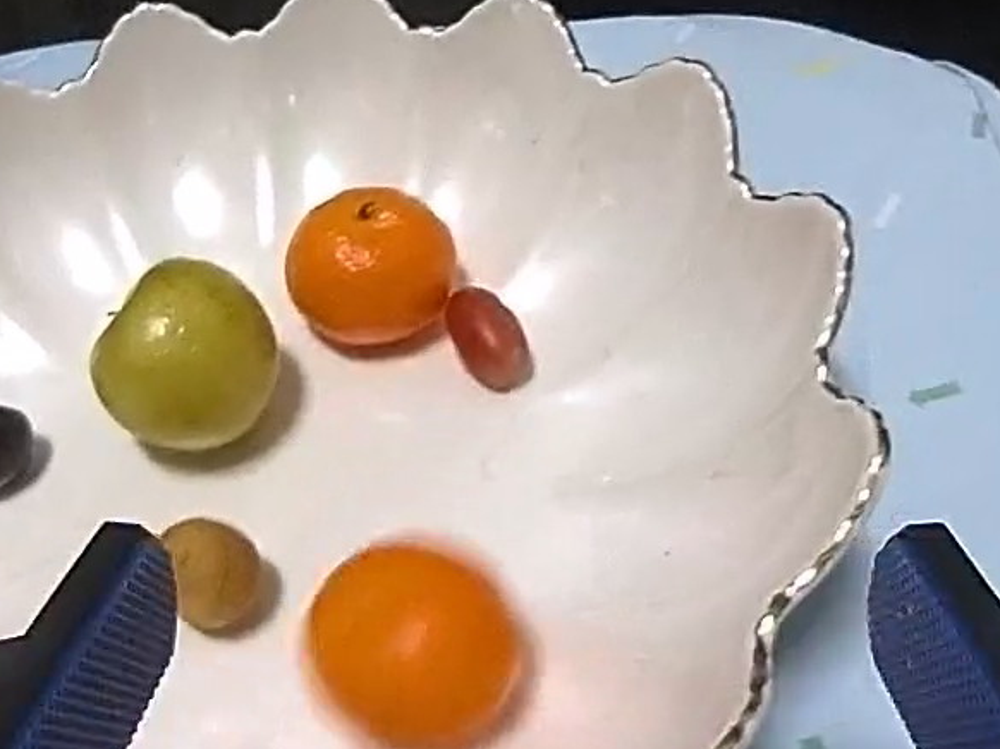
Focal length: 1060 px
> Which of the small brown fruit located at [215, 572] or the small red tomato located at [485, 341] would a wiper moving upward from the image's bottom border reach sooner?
The small brown fruit.
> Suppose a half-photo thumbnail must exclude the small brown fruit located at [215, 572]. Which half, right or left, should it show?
Right.
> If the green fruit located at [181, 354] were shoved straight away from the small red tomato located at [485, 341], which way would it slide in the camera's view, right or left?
Left.
